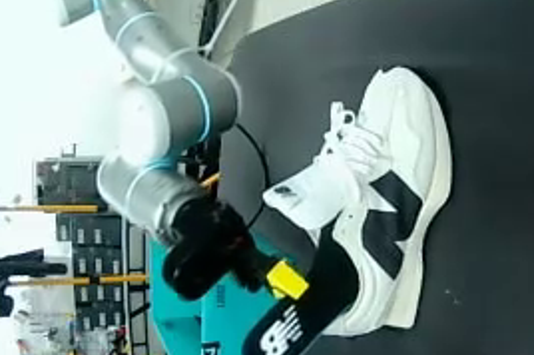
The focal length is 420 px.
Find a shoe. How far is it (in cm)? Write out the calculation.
Position in the image: (405, 184)
Endpoints: (366, 333), (419, 78)
Apparent size = √((419 - 366)² + (333 - 78)²) = 260 px
Physical size ≈ 27.0 cm
Depth = focal length × physical size / apparent size = 420 × 27.0 / 260 = 43.6 cm
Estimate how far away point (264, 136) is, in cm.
76.4
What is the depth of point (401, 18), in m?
0.458
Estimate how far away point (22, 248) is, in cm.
276.3
